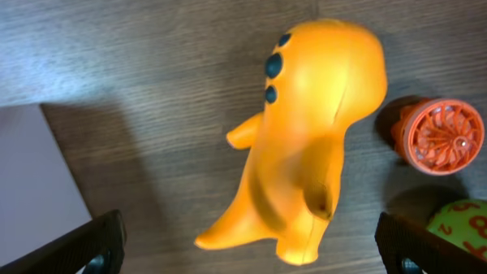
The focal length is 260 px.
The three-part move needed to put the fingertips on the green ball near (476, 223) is 134 mm right, 49 mm down and 49 mm forward.
